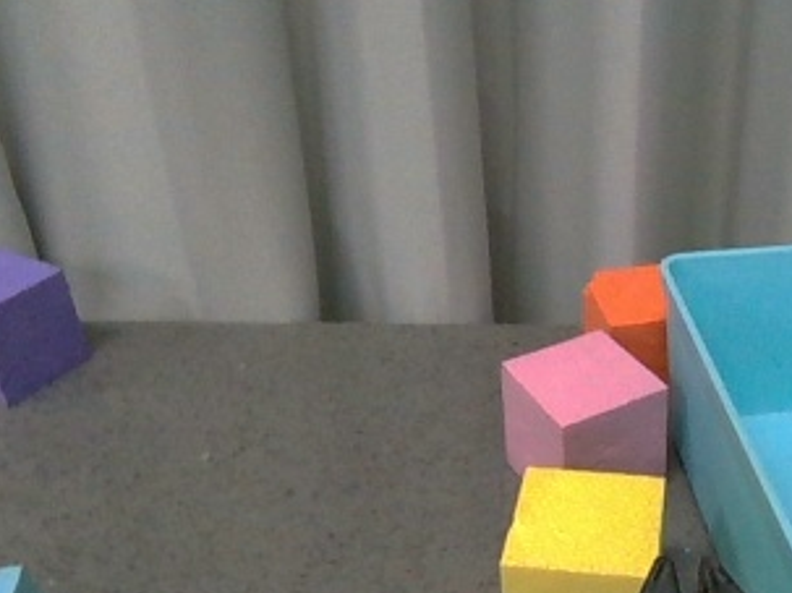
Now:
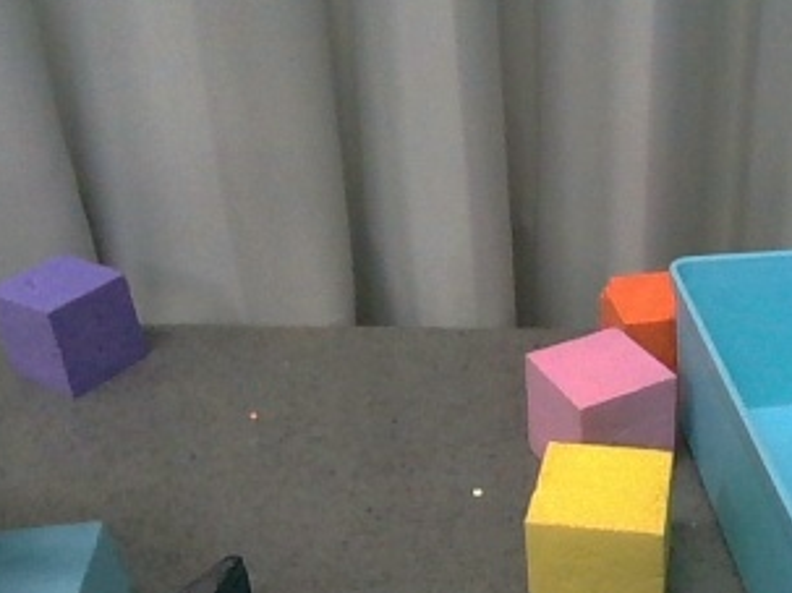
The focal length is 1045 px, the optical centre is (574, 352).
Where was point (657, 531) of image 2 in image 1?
[647, 573]
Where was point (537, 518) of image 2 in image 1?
[514, 560]
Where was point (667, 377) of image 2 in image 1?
[657, 388]
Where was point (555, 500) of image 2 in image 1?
[534, 538]
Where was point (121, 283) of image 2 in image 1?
[59, 280]
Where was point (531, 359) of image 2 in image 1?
[508, 367]
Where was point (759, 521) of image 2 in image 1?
[762, 559]
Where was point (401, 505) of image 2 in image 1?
[365, 530]
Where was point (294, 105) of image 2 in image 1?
[245, 85]
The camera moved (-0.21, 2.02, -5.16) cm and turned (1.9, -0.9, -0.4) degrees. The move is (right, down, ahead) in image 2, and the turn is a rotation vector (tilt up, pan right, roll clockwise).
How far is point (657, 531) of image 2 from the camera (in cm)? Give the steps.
Match in image 1: (647, 573)
Lens distortion: small
Corrected for the turn = (647, 573) rotated by (-1.9, 0.9, 0.4) degrees = (662, 610)
Disparity in y = 610 - 531 = 79 px
Pixels from centre = 610 - 352 = 258 px
Depth = (focal length * move down - pixels from centre * move ahead) / disparity = (1045 * 2.02 - 258 * (-5.16)) / 79 = (2110.9 - (-1331.28)) / 79 = 3442.18 / 79 = 43.6 cm
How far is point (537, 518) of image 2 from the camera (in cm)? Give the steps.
Match in image 1: (514, 560)
Lens distortion: small
Corrected for the turn = (514, 560) rotated by (-1.9, 0.9, 0.4) degrees = (529, 596)
Disparity in y = 596 - 518 = 78 px
Pixels from centre = 596 - 352 = 244 px
Depth = (focal length * move down - pixels from centre * move ahead) / disparity = (1045 * 2.02 - 244 * (-5.16)) / 78 = (2110.9 - (-1259.04)) / 78 = 3369.94 / 78 = 43.2 cm
